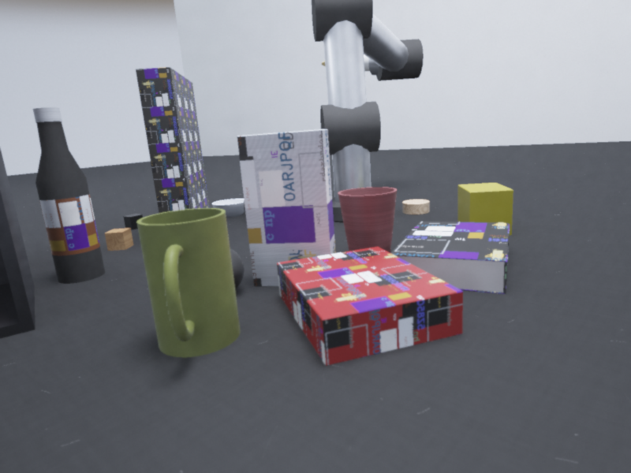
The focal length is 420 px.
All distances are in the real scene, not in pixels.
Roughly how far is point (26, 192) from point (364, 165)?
192.3cm

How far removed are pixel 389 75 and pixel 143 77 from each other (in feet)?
2.14

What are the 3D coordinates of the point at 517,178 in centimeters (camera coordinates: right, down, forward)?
(60.4, -17.3, 126.0)

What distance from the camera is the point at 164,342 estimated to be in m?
0.36

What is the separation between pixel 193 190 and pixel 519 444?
0.69 metres

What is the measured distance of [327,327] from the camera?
31.7 centimetres

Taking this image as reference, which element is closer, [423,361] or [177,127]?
[423,361]

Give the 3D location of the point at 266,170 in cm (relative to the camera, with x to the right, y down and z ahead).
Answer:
(-5.5, -7.4, 47.2)

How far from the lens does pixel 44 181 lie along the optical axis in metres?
0.54

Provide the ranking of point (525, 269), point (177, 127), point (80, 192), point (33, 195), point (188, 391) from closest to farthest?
point (188, 391), point (525, 269), point (80, 192), point (177, 127), point (33, 195)

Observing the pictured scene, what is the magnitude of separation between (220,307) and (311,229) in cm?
15.9

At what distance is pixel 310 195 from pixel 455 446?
0.30 metres

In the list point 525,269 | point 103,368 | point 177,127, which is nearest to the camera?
point 103,368

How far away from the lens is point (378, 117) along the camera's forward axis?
31.33 inches

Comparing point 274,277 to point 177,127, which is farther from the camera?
point 177,127

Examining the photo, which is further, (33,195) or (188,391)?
(33,195)

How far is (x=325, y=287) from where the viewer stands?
378 mm

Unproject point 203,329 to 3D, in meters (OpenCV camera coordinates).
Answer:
(-0.093, 0.077, 0.350)

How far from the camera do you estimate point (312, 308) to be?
13.28 inches

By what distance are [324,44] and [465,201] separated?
415 mm

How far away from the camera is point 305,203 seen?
0.47 m

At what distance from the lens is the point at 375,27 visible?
885 millimetres

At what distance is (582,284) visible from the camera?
0.44 meters
